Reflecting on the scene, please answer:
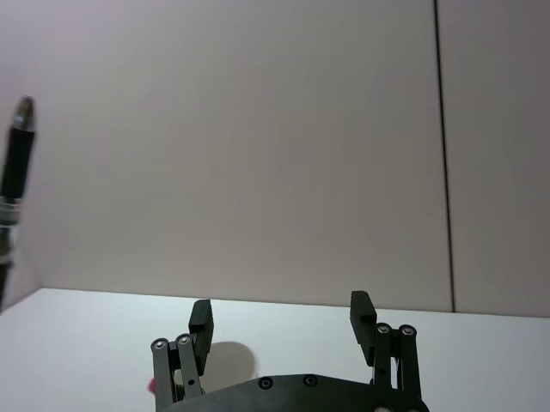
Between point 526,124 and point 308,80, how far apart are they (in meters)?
0.251

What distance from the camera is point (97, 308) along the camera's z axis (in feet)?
2.376

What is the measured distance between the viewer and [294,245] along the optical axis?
1.805 feet

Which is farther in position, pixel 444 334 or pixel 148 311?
pixel 148 311

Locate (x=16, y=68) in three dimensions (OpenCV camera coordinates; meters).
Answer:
(-0.474, -0.255, 0.619)

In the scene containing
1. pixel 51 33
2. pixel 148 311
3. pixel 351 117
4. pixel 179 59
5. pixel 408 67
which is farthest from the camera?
pixel 148 311

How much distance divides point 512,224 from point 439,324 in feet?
0.553

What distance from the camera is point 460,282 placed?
463mm

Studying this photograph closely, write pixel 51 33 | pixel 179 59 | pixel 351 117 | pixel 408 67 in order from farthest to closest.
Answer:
pixel 51 33 → pixel 179 59 → pixel 351 117 → pixel 408 67

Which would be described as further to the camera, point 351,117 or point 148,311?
point 148,311

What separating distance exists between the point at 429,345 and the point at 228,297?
0.364 meters

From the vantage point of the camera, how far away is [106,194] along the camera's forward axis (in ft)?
2.204

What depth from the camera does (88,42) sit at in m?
0.539

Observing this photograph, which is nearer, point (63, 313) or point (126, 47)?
point (126, 47)

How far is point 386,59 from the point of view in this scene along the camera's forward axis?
0.392 metres

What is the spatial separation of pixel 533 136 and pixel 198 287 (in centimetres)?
58.6

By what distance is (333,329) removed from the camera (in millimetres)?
518

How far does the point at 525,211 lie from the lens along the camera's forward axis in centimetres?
39.6

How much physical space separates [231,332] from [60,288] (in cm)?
60.4

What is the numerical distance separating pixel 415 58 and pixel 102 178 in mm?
579

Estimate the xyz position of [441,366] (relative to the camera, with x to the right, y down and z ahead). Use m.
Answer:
(0.206, 0.197, 0.412)

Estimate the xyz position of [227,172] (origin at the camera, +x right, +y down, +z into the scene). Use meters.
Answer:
(-0.074, -0.055, 0.545)

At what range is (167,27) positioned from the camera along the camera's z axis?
48.3cm
